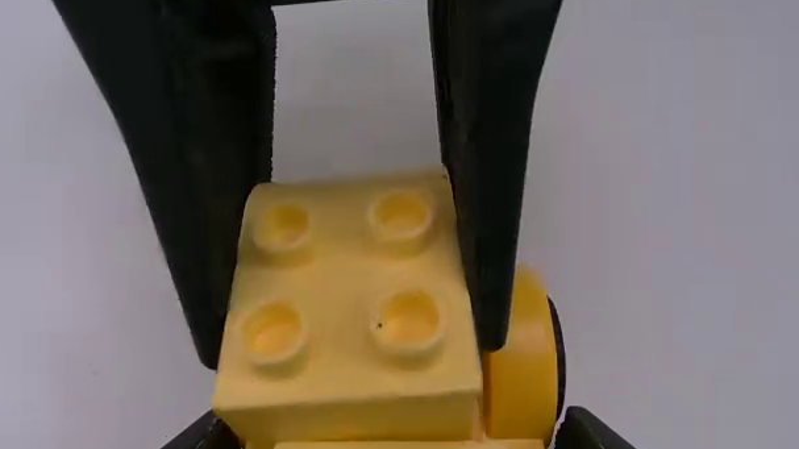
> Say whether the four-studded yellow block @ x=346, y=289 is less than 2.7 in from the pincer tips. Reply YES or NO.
YES
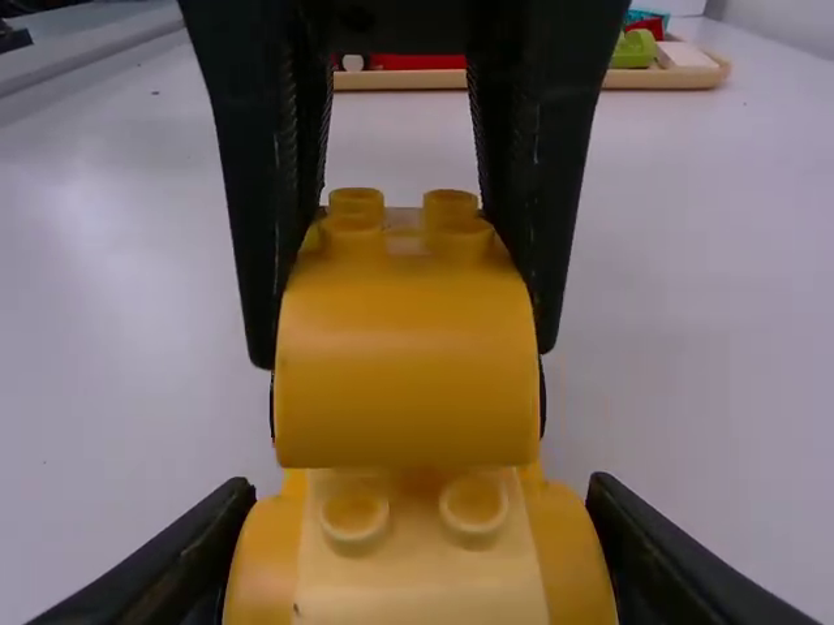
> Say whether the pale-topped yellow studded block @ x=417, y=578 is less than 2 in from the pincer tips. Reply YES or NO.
YES
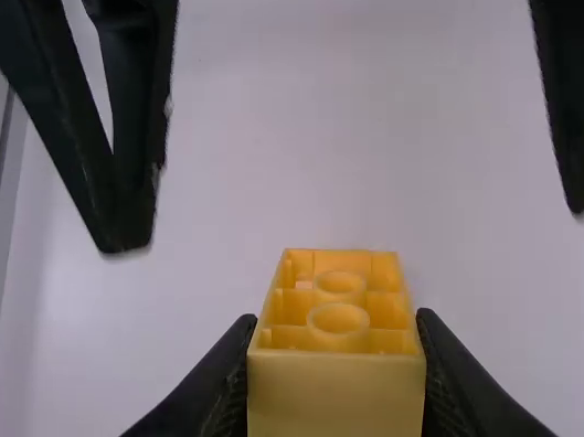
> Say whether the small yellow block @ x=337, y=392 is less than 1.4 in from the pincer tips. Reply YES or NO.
YES
